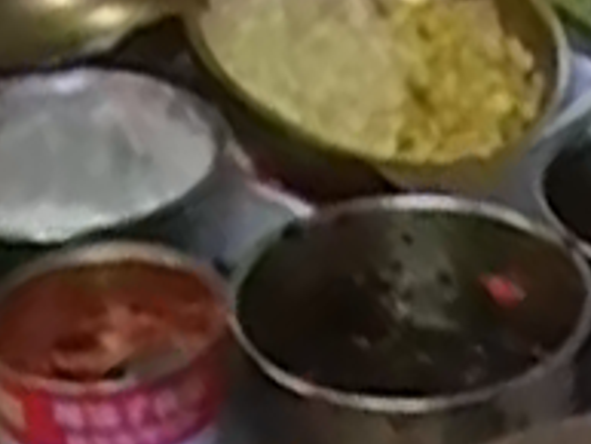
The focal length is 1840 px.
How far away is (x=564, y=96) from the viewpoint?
3.058 ft

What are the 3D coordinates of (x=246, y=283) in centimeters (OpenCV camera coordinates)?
(-2.1, 2.6, 78.7)

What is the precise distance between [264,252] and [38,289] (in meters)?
0.098

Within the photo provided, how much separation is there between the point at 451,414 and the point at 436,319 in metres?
0.125

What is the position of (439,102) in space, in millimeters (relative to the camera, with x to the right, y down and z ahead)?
(74, -61, 948)

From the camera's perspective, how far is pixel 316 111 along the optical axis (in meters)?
0.929

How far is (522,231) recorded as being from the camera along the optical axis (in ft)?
2.582

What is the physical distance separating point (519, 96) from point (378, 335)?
201 millimetres

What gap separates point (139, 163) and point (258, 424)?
0.233 meters

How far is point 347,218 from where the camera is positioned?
2.661ft

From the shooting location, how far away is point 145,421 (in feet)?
2.332

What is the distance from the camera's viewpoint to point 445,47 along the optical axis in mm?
962

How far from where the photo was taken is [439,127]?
3.086 ft

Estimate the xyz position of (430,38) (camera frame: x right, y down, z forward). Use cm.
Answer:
(7.0, -9.6, 96.3)

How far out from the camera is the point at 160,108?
2.953 ft

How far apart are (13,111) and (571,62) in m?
0.281

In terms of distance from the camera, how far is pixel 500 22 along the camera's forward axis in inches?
39.14
